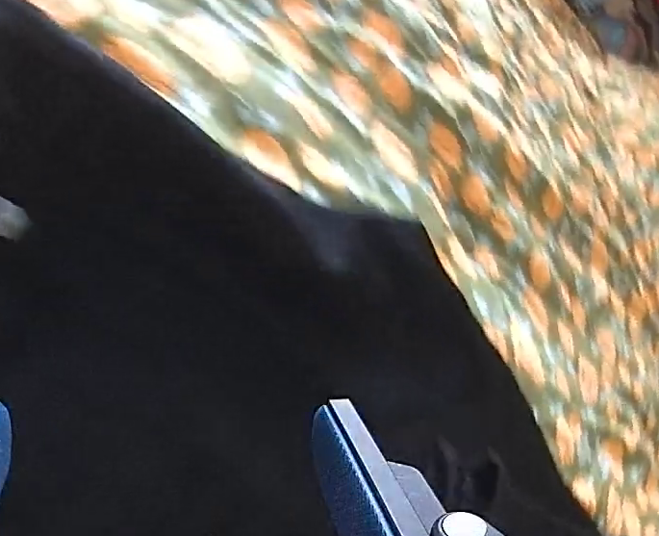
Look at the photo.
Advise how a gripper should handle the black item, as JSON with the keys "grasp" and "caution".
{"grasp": "pinch an edge or a raised fold between the fingers", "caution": "lift slowly and avoid catching the patterned fabric beside it"}
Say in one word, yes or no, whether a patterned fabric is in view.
Yes
Estimate the distance between the camera and the spot @ (88, 313).
191 millimeters.
Which is farther out, the spot at pixel (275, 104) or the spot at pixel (2, 149)?
The spot at pixel (275, 104).
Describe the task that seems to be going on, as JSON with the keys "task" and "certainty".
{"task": "handling a piece of cloth or clothing with a gripper, perhaps to pick it up or fold it", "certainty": "low"}
